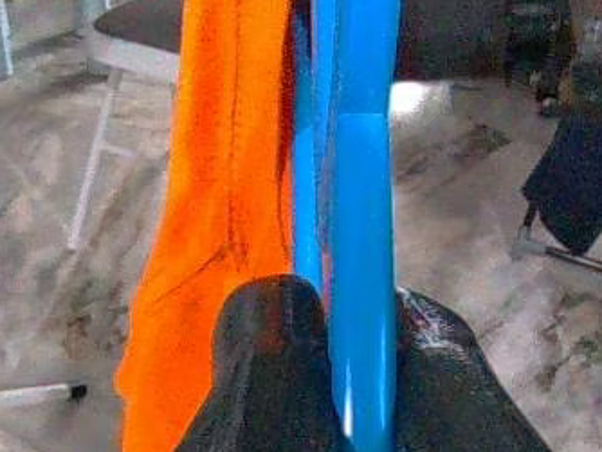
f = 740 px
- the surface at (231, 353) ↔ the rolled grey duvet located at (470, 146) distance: Not visible
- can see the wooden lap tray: No
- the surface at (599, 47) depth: 7.2 inches
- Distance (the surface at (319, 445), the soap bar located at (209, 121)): Soap bar not found
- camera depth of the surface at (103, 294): 46.3 inches
